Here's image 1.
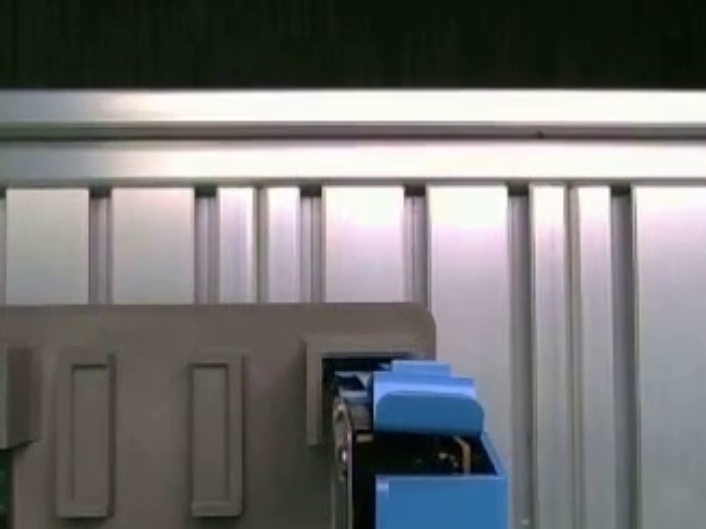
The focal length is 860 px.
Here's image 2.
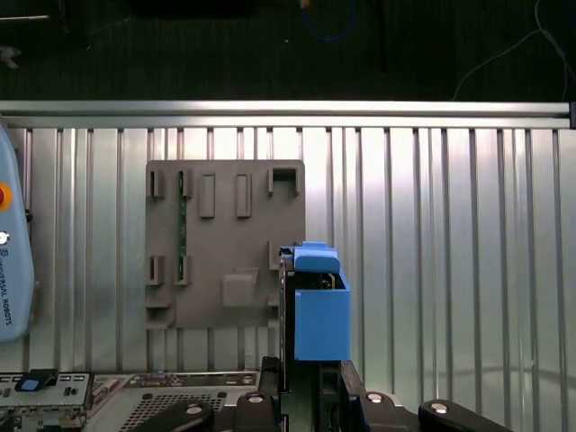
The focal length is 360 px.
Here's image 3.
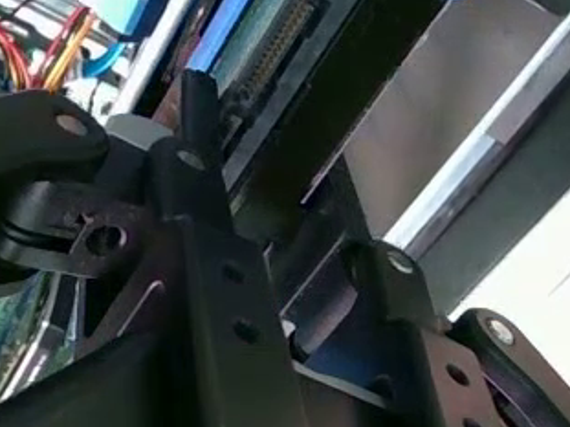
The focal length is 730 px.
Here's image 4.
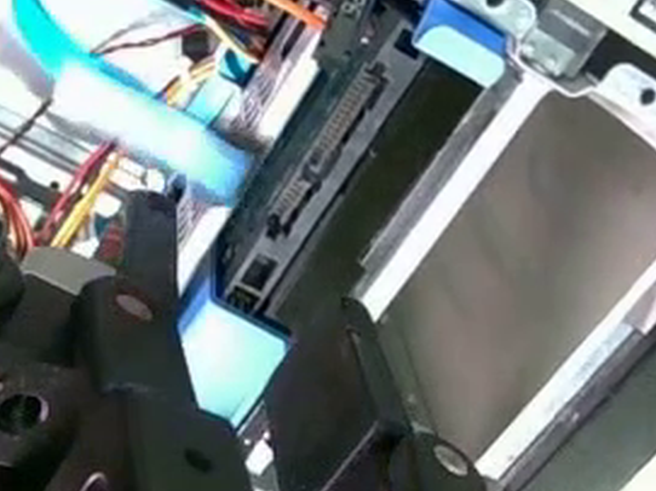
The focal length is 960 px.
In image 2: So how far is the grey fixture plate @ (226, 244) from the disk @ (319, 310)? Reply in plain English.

~0.350 meters

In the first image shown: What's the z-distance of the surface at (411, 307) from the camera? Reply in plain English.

Estimated at 0.315 meters.

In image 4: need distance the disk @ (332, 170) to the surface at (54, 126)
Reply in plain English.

About 0.175 meters.

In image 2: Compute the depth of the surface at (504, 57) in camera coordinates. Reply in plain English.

Depth: 1.327 meters.

